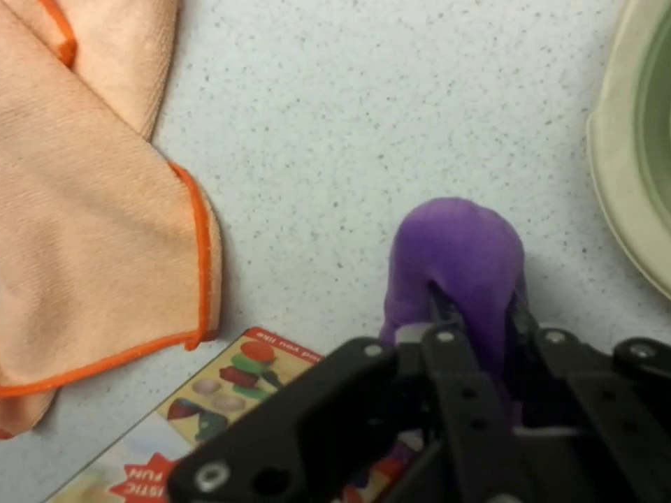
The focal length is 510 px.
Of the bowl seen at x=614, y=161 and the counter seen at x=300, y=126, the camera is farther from the counter.
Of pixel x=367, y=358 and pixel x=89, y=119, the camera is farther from pixel x=89, y=119.
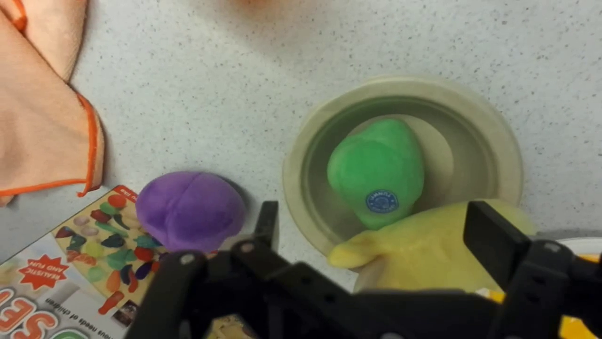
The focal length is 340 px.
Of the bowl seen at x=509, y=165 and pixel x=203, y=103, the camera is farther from pixel x=203, y=103.
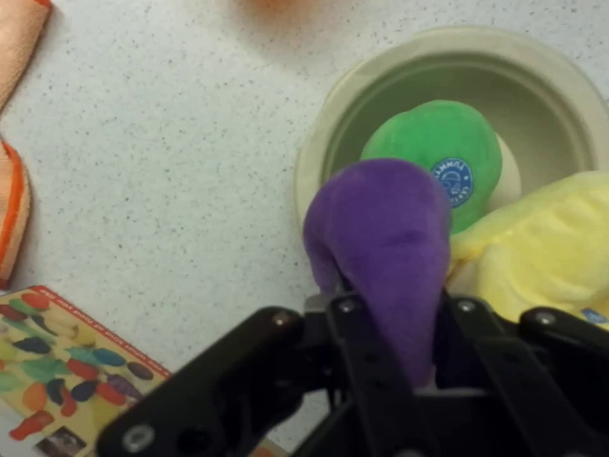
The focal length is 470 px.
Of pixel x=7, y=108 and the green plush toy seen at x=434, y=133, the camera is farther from pixel x=7, y=108.
